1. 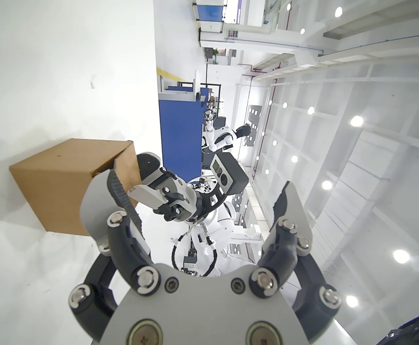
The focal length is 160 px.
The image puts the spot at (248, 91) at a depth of 6.7 metres.
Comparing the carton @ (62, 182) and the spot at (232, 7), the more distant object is the spot at (232, 7).
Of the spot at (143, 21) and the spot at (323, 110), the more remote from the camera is the spot at (323, 110).
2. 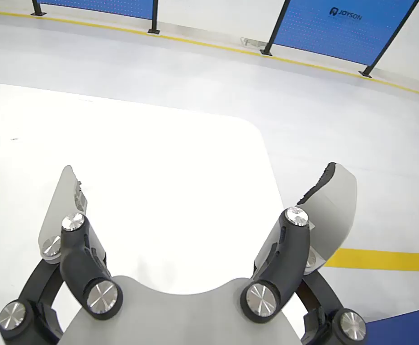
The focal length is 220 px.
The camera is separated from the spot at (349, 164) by 1.6 metres.
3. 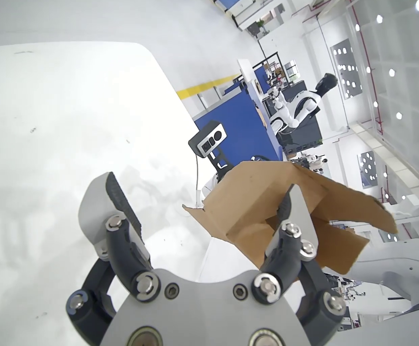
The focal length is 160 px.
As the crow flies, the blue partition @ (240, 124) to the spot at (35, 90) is 1.0 metres.
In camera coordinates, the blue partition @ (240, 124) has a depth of 1.1 metres.
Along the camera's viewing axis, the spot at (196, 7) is 3.2 metres out.
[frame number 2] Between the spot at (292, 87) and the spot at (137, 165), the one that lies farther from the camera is the spot at (292, 87).
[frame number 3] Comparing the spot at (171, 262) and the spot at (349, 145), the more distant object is the spot at (349, 145).
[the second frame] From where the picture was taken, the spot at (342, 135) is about 1.8 metres away.
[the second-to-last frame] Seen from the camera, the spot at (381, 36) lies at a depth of 2.4 metres.
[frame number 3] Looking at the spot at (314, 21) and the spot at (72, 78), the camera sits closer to the spot at (72, 78).
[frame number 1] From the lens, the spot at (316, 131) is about 4.8 metres away.
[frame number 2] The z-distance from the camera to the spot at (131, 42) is 2.1 metres.
